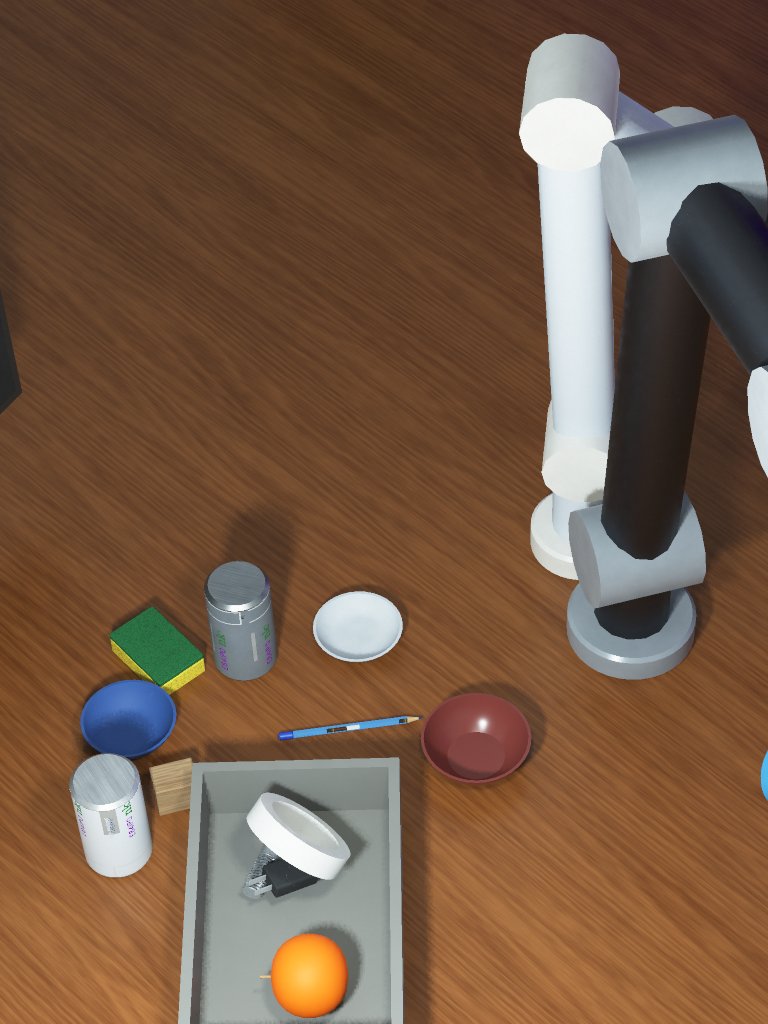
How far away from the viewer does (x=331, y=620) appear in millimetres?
2489

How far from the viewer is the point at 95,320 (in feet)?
9.226

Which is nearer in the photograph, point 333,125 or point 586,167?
point 586,167

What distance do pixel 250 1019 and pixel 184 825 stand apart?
22.9 cm

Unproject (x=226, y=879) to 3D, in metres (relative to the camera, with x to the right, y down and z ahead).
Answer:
(-0.152, 0.355, 2.288)

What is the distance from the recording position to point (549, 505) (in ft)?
8.361

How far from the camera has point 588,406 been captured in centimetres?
235.4

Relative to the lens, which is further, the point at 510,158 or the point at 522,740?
the point at 510,158

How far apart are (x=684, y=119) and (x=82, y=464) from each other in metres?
0.797

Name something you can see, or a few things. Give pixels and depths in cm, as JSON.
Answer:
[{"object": "sponge", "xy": [157, 651], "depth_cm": 244.3}]

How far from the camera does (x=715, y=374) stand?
2.719m

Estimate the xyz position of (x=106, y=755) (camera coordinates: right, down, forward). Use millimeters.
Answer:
(-263, 230, 2243)

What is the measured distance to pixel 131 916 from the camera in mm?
2267

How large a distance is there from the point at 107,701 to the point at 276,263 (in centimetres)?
68.5

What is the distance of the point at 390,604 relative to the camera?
8.155 feet

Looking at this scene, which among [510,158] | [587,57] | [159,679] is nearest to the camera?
[587,57]

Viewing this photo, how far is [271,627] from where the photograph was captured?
2415mm

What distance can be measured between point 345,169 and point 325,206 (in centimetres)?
7.3
